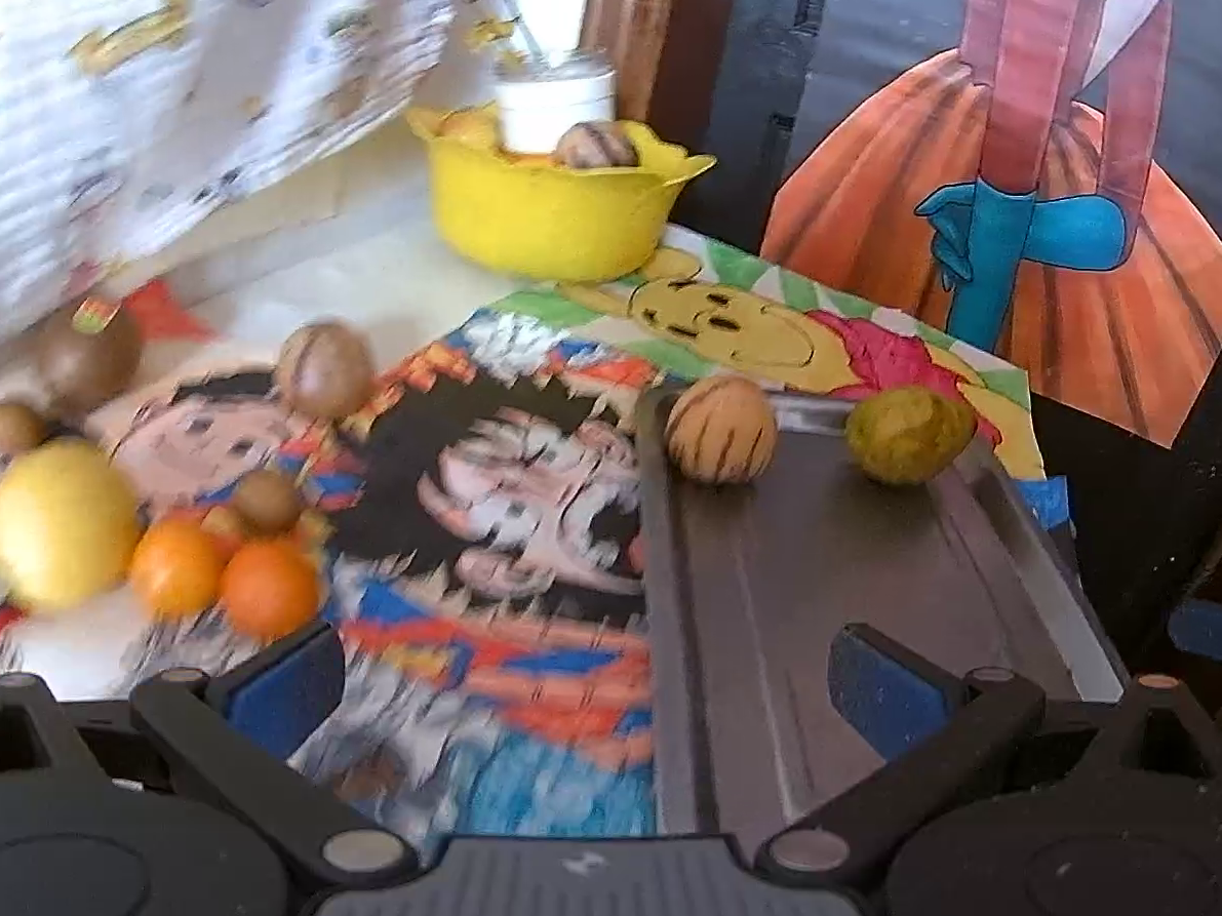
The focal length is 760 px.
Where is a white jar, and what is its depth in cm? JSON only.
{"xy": [542, 101], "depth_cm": 45.3}
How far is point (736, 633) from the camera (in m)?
0.274
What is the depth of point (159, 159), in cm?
31.7
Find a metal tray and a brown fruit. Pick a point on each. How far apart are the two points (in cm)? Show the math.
Metal tray: at (753, 578), depth ≈ 30.2 cm
Brown fruit: at (719, 430), depth ≈ 33.5 cm
Offset across the image ≈ 6.1 cm
Depth offset = 33.5 - 30.2 = 3.3 cm
Total distance = √(offset across the image² + depth offset²) = √(6.1² + 3.3²) = 6.9 cm
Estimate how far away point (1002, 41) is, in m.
0.634
